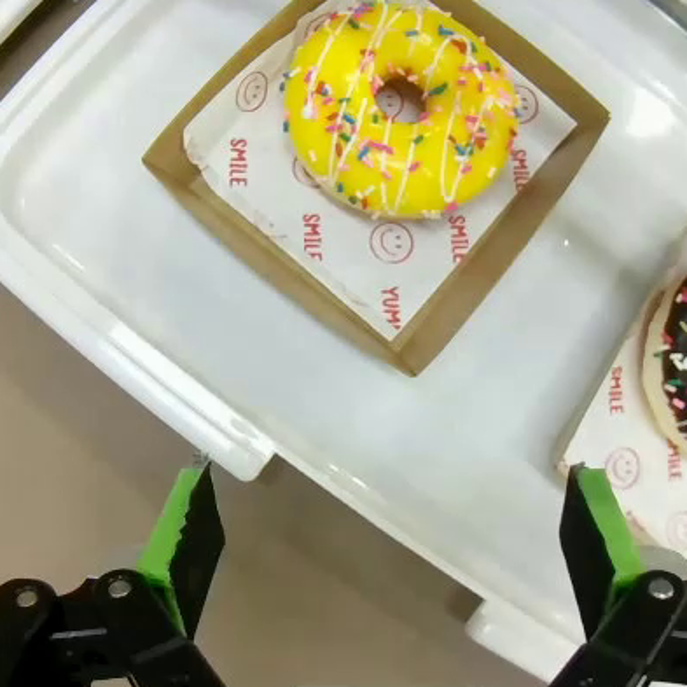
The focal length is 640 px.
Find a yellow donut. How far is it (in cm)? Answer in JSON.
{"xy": [397, 170], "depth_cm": 22.8}
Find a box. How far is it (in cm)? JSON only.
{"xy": [467, 285], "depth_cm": 25.1}
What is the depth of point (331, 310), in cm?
25.0
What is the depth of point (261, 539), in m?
0.246
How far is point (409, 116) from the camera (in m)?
0.257
